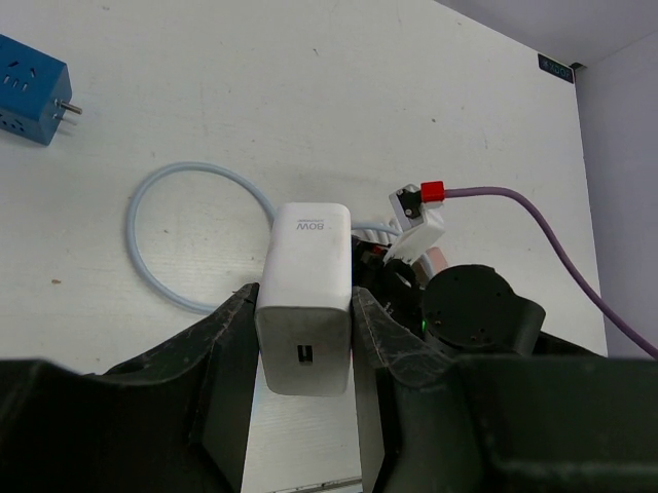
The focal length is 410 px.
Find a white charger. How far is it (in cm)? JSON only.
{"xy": [304, 295], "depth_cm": 12.8}
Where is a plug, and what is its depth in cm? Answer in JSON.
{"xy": [35, 82], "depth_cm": 32.5}
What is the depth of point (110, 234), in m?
0.387
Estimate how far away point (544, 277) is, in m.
0.672
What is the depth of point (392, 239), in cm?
53.9
